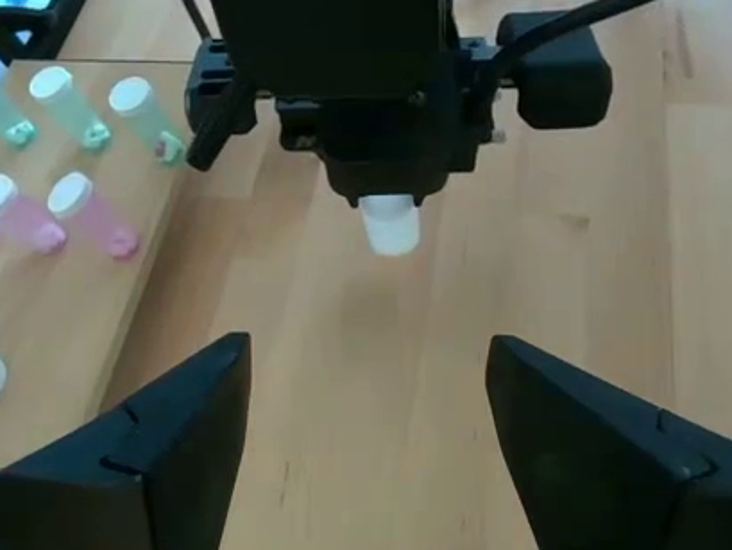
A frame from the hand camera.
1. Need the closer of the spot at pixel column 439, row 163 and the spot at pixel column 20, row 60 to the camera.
spot at pixel column 439, row 163
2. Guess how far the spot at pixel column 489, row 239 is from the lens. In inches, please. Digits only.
15
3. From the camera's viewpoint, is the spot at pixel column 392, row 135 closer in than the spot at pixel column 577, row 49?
Yes
